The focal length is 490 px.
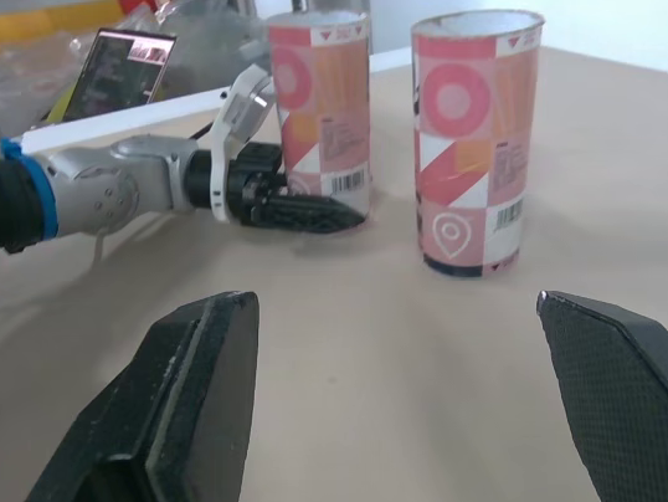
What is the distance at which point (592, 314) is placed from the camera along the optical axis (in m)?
0.080

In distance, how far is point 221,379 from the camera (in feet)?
0.226

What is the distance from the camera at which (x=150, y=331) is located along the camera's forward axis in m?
0.074

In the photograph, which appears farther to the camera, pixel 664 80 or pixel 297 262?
pixel 664 80

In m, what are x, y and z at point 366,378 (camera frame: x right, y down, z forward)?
(0.017, 0.065, 0.245)

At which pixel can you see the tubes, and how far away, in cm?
[473, 137], 25.8 cm

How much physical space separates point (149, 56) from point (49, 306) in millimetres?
657

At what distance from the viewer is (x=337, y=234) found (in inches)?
14.19

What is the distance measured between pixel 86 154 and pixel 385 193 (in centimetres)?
22.3

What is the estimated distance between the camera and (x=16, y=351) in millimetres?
302

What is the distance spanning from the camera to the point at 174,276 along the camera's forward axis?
34.6 cm

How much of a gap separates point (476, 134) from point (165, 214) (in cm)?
27.9

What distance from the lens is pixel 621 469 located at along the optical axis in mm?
70

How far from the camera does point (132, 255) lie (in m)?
0.375

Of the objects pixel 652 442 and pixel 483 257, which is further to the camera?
pixel 483 257

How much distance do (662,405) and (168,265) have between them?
33.9 cm

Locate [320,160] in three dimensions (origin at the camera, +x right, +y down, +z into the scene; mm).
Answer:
(-9, -62, 338)

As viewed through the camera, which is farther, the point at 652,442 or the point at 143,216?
the point at 143,216
